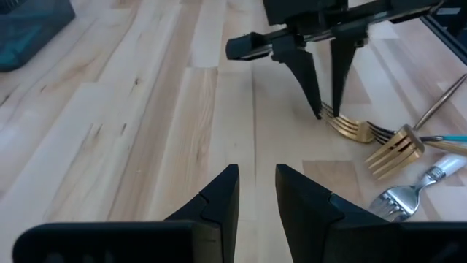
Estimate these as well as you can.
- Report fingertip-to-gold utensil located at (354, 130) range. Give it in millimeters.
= 163
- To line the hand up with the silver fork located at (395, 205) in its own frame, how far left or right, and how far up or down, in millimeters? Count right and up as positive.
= [116, -62]
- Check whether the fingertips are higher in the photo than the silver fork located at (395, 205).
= yes
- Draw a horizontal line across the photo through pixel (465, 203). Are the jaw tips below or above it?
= above
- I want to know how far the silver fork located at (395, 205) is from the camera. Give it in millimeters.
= 186
